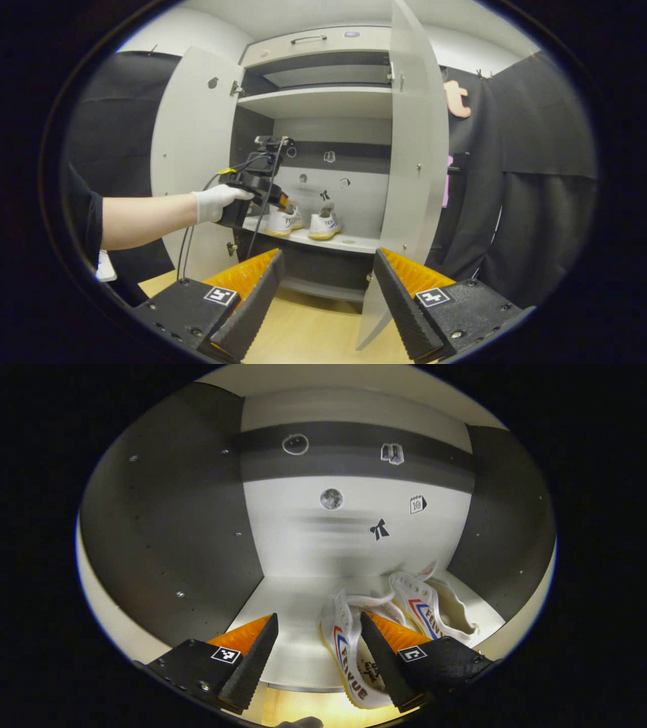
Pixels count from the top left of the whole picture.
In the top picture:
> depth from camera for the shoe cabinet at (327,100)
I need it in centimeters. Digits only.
48.1
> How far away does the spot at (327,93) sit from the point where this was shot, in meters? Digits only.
0.422
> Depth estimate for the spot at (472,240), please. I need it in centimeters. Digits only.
73.8
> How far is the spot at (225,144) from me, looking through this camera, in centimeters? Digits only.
47.8
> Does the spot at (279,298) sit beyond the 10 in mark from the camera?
Yes.
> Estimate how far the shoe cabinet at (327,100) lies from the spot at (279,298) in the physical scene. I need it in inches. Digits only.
30.9
